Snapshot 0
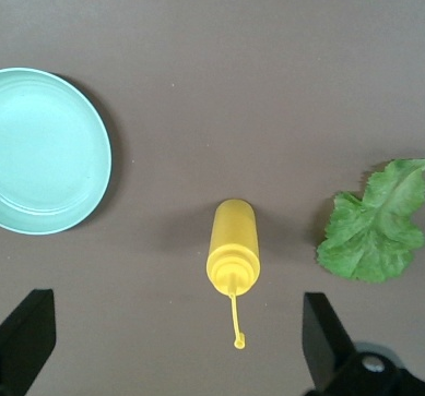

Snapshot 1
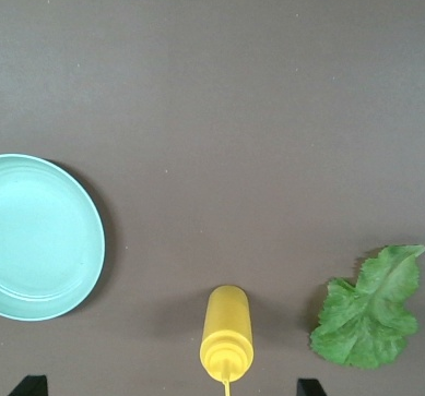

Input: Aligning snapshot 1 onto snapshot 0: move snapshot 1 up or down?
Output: Up
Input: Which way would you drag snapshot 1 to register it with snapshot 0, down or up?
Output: Up
